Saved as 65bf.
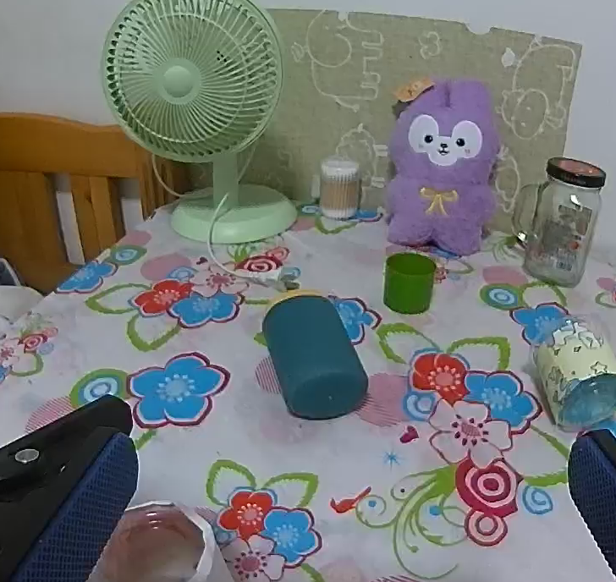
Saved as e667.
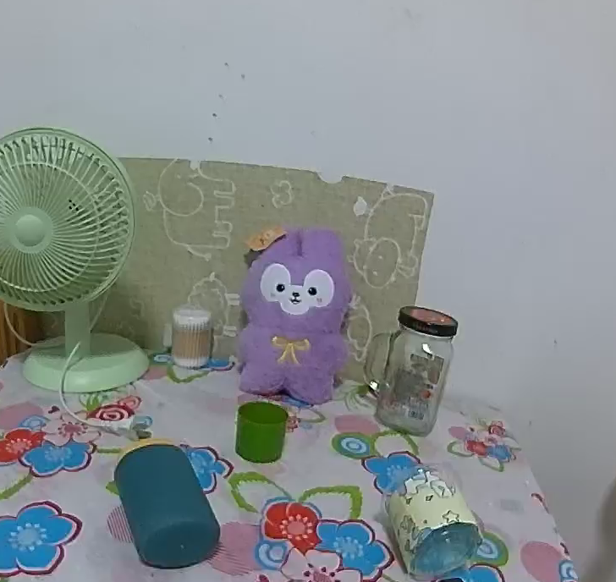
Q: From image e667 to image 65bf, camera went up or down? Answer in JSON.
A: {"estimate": "down"}
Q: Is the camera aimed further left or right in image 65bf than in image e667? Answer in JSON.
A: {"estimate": "left"}
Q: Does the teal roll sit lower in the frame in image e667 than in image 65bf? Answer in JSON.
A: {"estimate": "yes"}
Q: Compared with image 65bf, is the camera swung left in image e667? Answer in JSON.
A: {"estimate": "no"}
